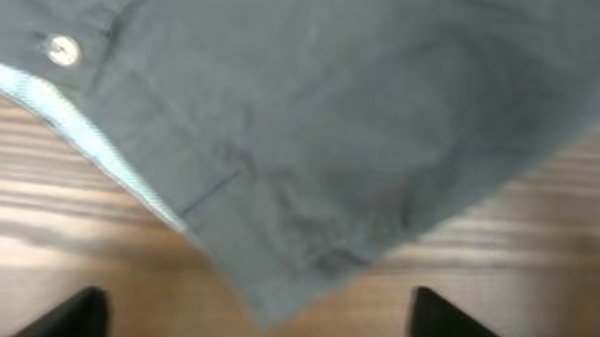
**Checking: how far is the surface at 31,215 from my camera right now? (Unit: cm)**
Approx. 25.7 cm

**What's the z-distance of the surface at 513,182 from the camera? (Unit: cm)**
Approx. 30.2 cm

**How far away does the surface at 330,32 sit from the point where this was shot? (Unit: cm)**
Approx. 24.3 cm

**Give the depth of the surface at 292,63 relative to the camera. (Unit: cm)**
Approx. 24.6 cm

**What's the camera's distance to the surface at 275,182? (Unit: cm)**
Approx. 27.0 cm

